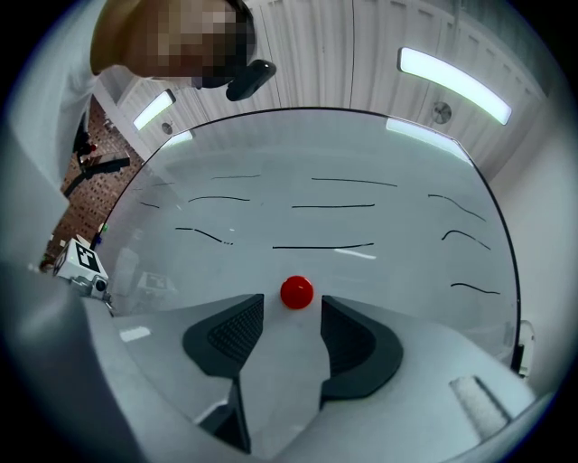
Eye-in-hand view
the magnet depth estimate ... 114 millimeters.
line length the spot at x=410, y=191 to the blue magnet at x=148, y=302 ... Not in this picture.
